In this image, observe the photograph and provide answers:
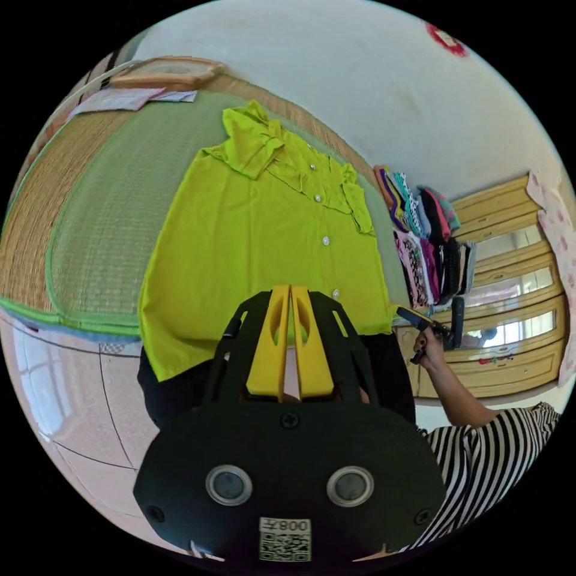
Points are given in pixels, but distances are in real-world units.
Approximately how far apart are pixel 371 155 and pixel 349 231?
0.97 m

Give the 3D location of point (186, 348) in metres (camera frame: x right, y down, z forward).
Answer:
(-0.141, 0.074, 0.194)

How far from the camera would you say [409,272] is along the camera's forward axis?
798 millimetres

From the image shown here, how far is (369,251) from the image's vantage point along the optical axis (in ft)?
1.80

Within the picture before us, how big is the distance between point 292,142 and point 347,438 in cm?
66.5

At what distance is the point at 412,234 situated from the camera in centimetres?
80.1

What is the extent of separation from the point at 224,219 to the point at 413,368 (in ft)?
6.70

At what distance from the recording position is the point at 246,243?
281 mm

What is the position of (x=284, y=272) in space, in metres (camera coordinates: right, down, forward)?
(-0.012, -0.040, 0.318)

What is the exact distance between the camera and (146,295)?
173mm

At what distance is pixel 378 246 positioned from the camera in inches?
25.48

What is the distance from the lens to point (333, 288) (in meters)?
0.40

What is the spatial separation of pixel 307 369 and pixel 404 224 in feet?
4.18

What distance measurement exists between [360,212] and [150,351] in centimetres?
71.2

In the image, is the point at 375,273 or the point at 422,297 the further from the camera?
the point at 422,297

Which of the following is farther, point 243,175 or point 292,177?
point 292,177

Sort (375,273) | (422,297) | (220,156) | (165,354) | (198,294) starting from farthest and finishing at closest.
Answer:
(422,297), (375,273), (220,156), (198,294), (165,354)

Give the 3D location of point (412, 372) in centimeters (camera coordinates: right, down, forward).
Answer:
(131.1, 84.4, 140.0)

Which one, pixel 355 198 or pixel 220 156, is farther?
pixel 355 198

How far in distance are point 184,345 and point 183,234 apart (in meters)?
0.16

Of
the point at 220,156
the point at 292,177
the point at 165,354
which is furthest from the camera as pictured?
the point at 292,177

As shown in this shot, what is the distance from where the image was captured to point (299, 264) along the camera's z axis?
34.5 cm

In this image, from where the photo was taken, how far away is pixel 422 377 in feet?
4.25
